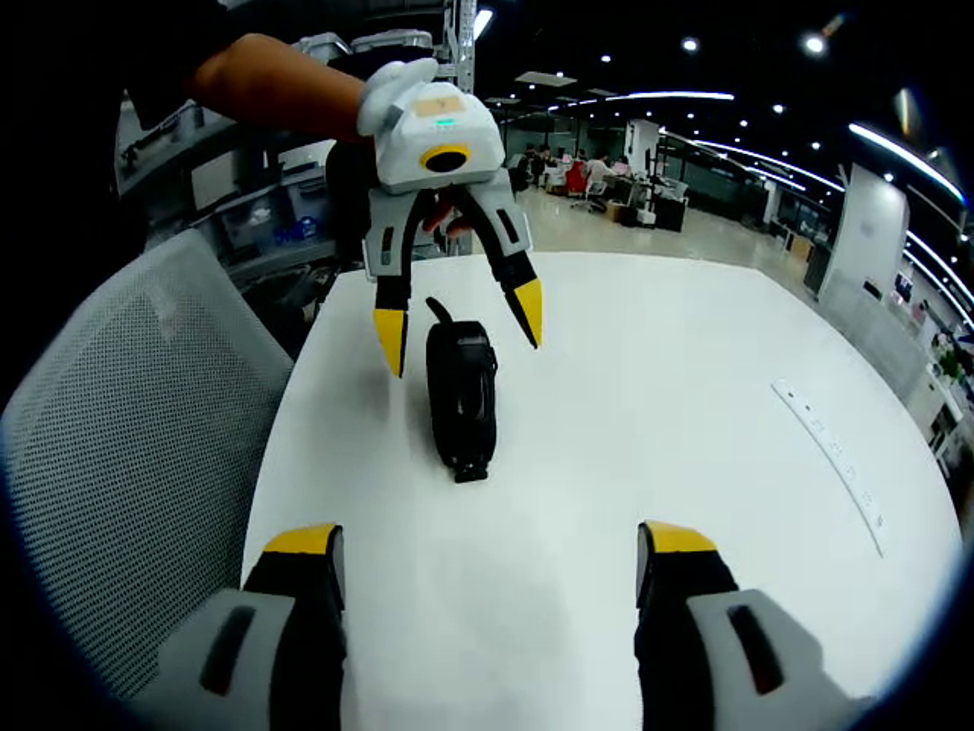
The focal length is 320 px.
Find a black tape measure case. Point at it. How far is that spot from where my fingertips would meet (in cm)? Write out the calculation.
Where the fingertips would meet: at (502, 523), depth ~ 12.5 cm
Black tape measure case: at (461, 361), depth ~ 20.4 cm
Ahead = object depth - fingertip depth = 20.4 - 12.5 = 7.9 cm
Right of the fingertips ~ -2.4 cm
Down from the fingertips ~ -7.1 cm
Total distance = sqrt(ahead**2 + right**2 + down**2) = sqrt(7.9**2 + (-2.4)**2 + (-7.1)**2) = 10.9 cm
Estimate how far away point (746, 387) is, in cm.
30.6
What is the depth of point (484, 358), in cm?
20.7
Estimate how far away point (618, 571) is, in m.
0.168
